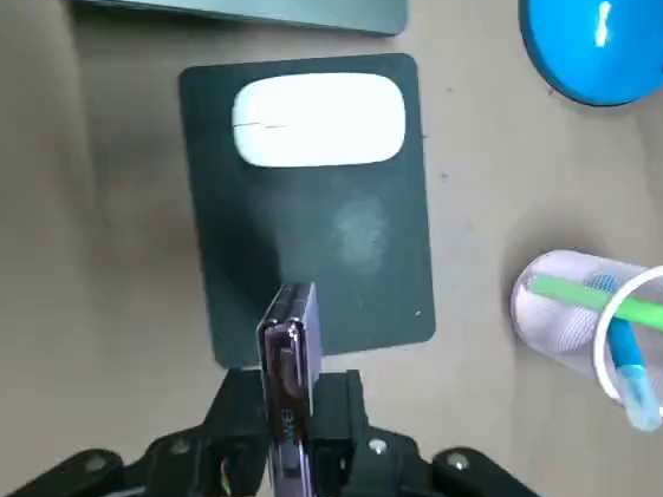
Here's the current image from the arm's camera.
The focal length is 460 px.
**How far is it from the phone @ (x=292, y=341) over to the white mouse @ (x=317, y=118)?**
Roughly 0.200 meters.

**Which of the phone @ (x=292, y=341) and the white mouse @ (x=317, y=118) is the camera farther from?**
The white mouse.

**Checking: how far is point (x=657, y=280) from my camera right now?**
Roughly 0.292 meters.

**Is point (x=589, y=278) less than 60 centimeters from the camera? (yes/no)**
Yes.

